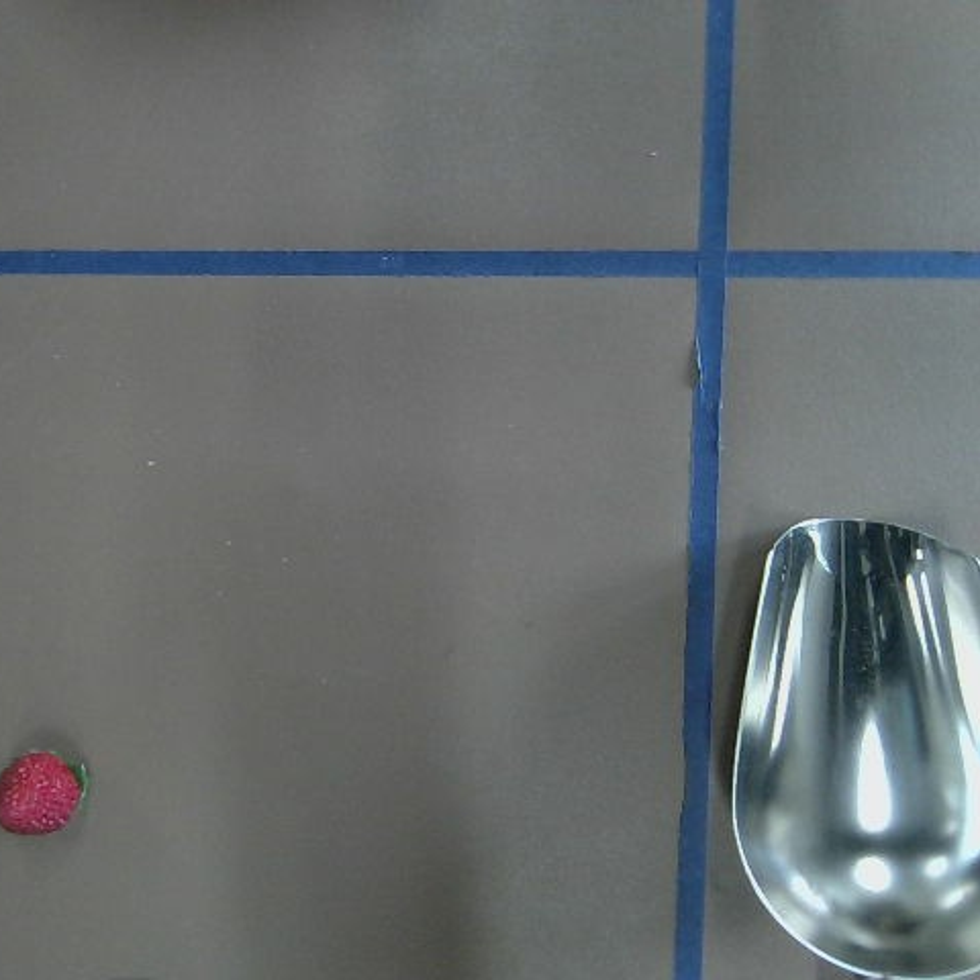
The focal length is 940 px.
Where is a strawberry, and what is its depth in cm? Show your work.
Pixel: (37, 795)
Edge pixels: (39, 752), (39, 834)
Apparent span = 834 - 752 = 82 px
True span ≈ 3.0 cm
Distance = focal length · true span / apparent span = 940 · 3.0 / 82 = 34.4 cm
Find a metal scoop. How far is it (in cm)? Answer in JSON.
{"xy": [876, 725], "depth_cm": 32.4}
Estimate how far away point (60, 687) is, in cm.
38.1
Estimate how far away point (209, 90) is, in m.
0.379
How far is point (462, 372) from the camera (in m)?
0.363
